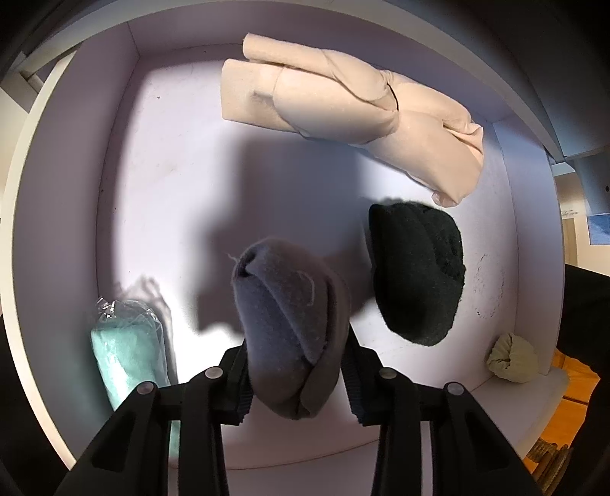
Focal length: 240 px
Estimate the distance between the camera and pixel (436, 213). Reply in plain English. In this image, the depth of pixel (436, 213) is roughly 8.2 inches.
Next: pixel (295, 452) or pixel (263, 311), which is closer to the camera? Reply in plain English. Of pixel (295, 452) and pixel (263, 311), the lower depth value goes to pixel (263, 311).
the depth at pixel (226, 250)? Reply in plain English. In this image, the depth of pixel (226, 250) is roughly 7.7 inches.
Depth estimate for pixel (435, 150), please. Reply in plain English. The camera's distance to pixel (435, 150) comes out to 6.7 inches.
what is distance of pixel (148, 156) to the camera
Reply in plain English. Judging by eye, pixel (148, 156) is 6.9 inches from the camera.
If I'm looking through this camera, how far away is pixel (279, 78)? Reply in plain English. The image puts pixel (279, 78) at a depth of 5.3 inches.
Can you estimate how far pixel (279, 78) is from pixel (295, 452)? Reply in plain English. From pixel (295, 452) to pixel (279, 78) it is 14.3 inches.
